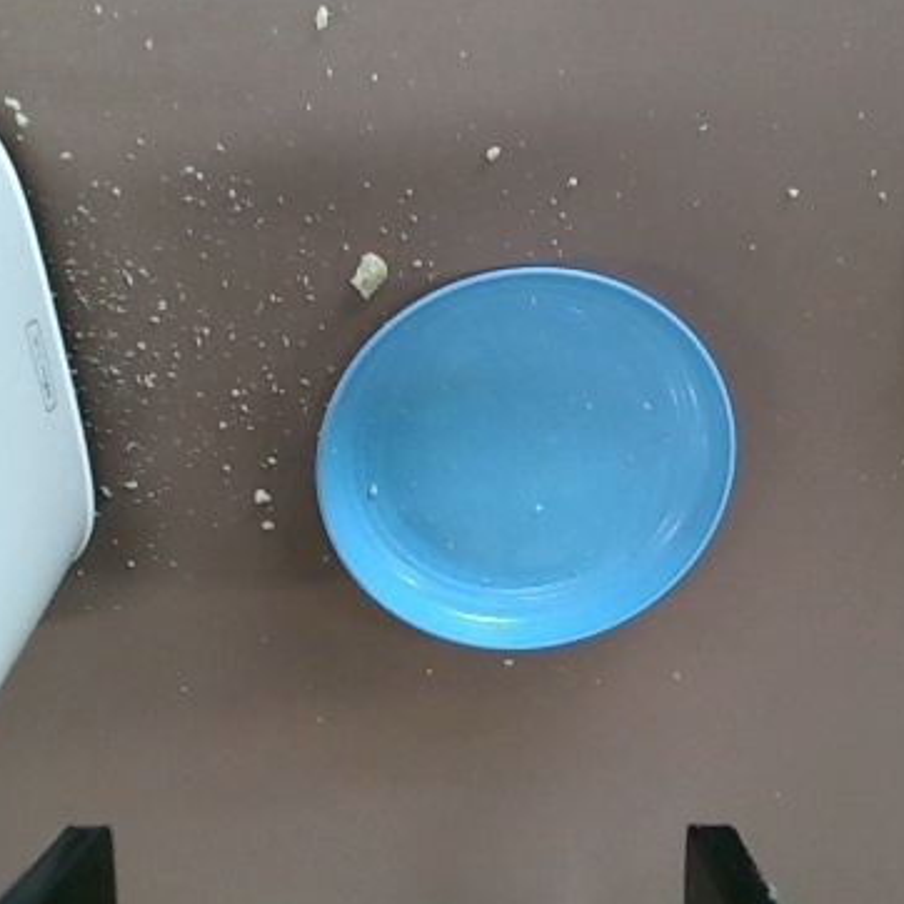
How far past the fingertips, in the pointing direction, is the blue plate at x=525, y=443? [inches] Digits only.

12.2

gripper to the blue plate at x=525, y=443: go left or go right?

right

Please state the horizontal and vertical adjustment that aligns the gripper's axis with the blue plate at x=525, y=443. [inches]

1.5 to the right and 2.1 up

